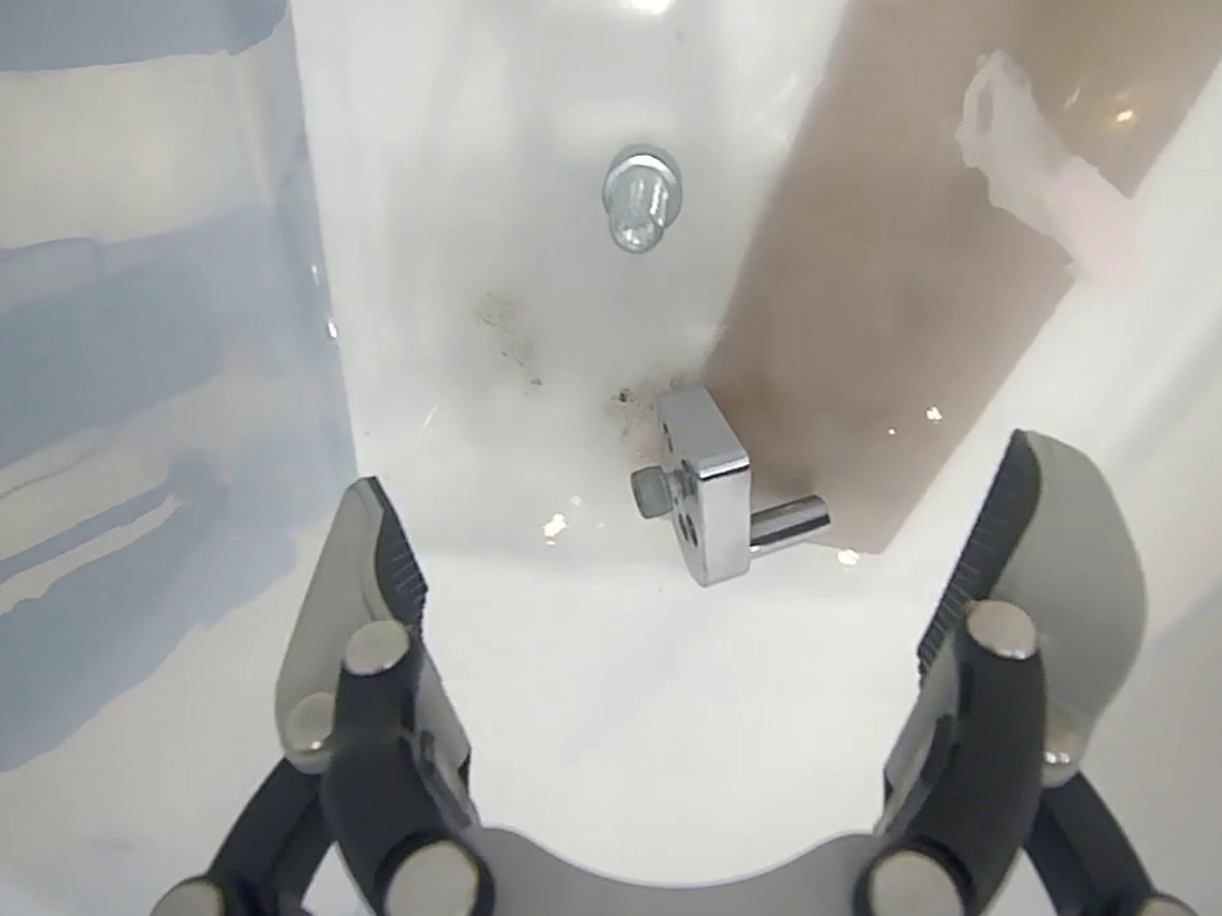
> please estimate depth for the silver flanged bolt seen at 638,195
10.9cm
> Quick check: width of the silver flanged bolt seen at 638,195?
1.3cm
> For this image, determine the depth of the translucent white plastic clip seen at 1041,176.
10.9cm
